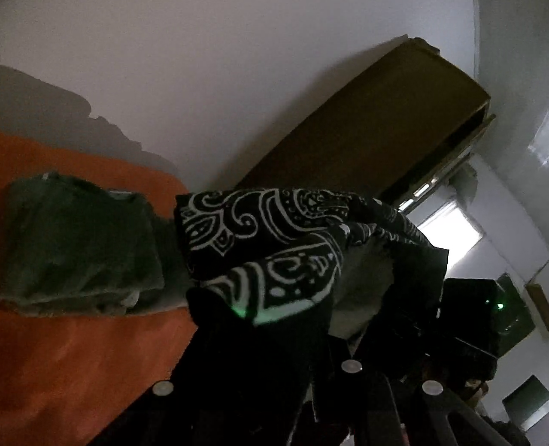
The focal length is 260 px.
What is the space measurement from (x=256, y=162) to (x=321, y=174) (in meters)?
0.40

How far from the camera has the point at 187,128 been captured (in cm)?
100.7

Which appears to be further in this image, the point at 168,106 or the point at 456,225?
the point at 456,225

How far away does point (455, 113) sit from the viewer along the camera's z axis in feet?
2.69

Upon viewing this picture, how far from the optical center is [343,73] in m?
1.09

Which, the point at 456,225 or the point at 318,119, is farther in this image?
the point at 456,225

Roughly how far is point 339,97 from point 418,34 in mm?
606

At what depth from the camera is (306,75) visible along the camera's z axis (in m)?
1.02

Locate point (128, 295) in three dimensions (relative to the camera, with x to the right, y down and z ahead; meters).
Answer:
(-0.318, 0.149, 0.491)

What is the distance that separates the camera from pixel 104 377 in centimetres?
35.0

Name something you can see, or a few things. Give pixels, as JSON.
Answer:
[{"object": "black patterned cloth", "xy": [274, 254]}, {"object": "orange bed", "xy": [42, 361]}]

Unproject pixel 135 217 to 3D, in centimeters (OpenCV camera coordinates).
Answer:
(-32.7, -1.7, 56.1)

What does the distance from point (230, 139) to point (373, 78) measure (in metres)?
0.73

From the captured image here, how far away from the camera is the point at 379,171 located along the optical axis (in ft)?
3.26

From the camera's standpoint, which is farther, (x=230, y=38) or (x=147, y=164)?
(x=147, y=164)

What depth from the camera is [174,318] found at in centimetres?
58.4

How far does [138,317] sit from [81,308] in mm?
139

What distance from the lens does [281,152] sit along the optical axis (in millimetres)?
1290
